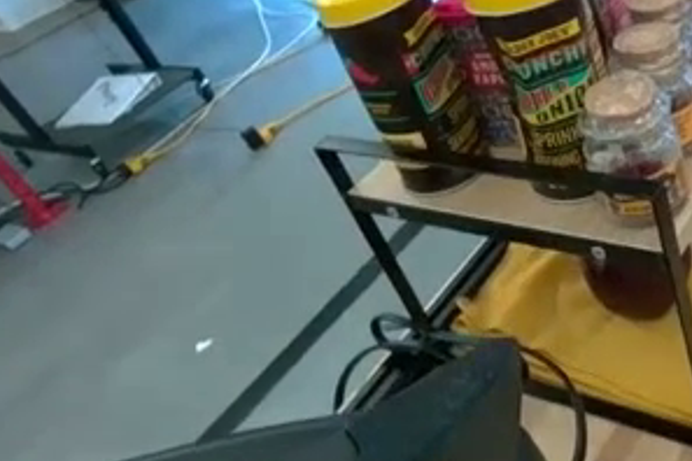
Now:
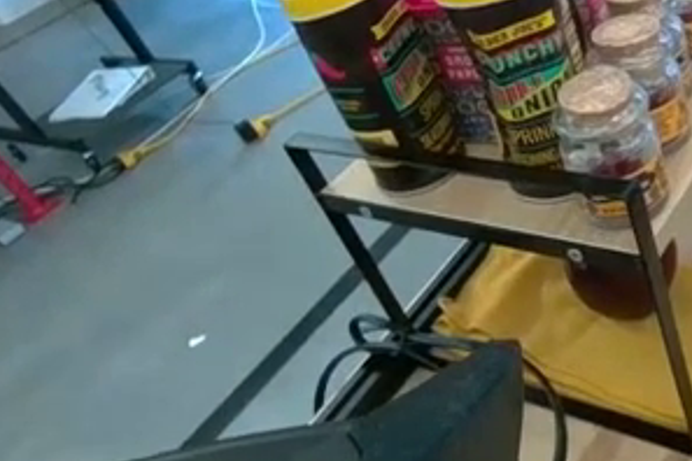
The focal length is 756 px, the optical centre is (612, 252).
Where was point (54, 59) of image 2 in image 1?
[62, 65]
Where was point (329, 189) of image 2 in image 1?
[356, 190]
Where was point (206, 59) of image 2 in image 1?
[212, 66]
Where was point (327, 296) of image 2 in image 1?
[336, 298]
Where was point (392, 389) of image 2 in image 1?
[406, 386]
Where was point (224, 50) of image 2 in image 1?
[231, 57]
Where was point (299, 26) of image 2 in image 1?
[332, 32]
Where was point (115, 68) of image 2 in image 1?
[122, 75]
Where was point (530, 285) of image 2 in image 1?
[546, 285]
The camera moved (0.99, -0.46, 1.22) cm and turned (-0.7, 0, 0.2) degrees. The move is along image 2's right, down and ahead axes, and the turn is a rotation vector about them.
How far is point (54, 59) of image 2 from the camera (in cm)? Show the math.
Same point in image 1: (62, 65)
Lens distortion: too large to triangulate
Estimated depth ≈ 335.3 cm
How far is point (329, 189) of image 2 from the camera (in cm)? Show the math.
Same point in image 1: (356, 190)
Lens distortion: small
With the camera's turn undone = (356, 190) rotated by (0.7, 0, -0.2) degrees = (355, 182)
Parallax in x = 355 - 329 = 26 px
Pixels from centre = 355 - 612 = -257 px
Depth = (focal length * move right - pixels from centre * move ahead) / parallax = (756 * 0.99 - (-257) * 1.22) / 26 = (748.44 - (-313.54)) / 26 = 1061.98 / 26 = 40.8 cm
